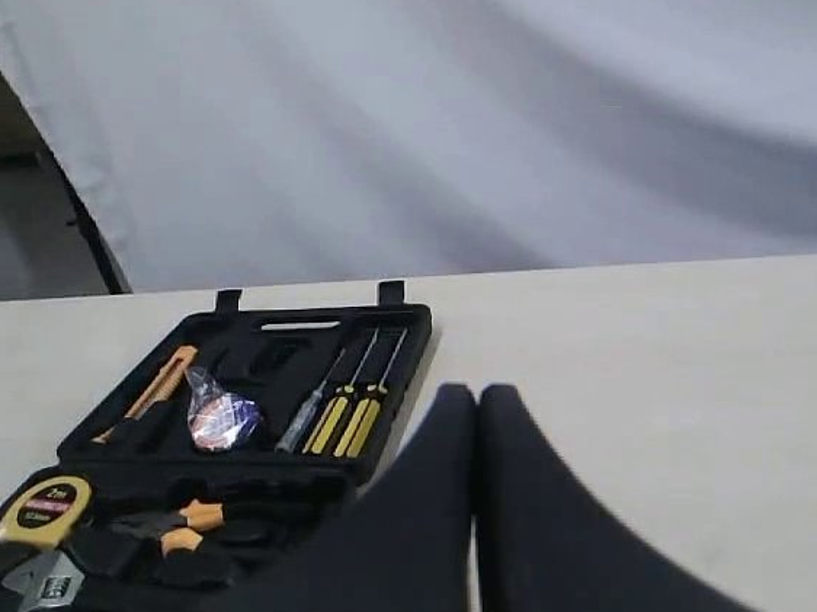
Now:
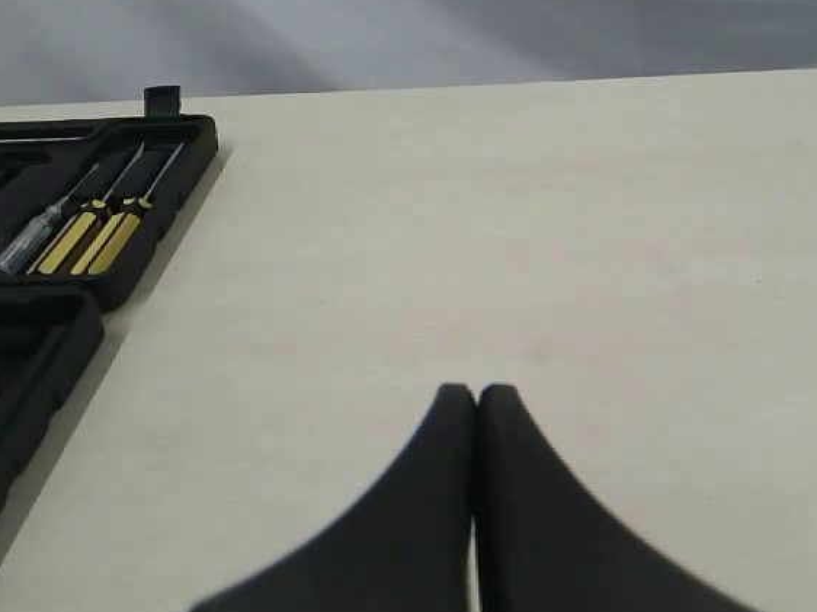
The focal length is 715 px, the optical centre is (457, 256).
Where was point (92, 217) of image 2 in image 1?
[345, 401]
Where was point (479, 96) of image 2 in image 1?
[651, 276]
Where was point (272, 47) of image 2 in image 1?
[467, 216]
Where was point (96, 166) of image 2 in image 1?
[343, 351]
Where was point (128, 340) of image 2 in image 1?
hidden
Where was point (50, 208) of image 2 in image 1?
[314, 392]
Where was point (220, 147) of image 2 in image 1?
[433, 330]
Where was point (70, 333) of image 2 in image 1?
[339, 510]
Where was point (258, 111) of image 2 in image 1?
[461, 291]
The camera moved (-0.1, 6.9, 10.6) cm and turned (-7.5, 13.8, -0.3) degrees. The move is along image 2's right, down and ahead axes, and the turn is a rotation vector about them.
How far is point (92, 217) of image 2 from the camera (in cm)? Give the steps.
Match in image 1: (345, 401)
Lens distortion: small
Corrected for the turn = (345, 401) rotated by (7.5, -13.8, 0.3) degrees = (161, 311)
Disparity in y = 311 − 217 = 94 px
Pixels from centre = 311 − 256 = 55 px
Depth = (focal length × move down − pixels from centre × move ahead) ÷ disparity = (715 × 6.9 − 55 × 10.6) ÷ 94 = (4933.5 − 583) ÷ 94 = 4350.5 ÷ 94 = 46.3 cm
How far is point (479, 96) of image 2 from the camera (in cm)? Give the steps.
Match in image 1: (651, 276)
Lens distortion: small
Corrected for the turn = (651, 276) rotated by (7.5, -13.8, 0.3) degrees = (475, 183)
Disparity in y = 183 − 96 = 87 px
Pixels from centre = 183 − 256 = -73 px
Depth = (focal length × move down − pixels from centre × move ahead) ÷ disparity = (715 × 6.9 − (-73) × 10.6) ÷ 87 = (4933.5 − (-773.8)) ÷ 87 = 5707.3 ÷ 87 = 65.6 cm
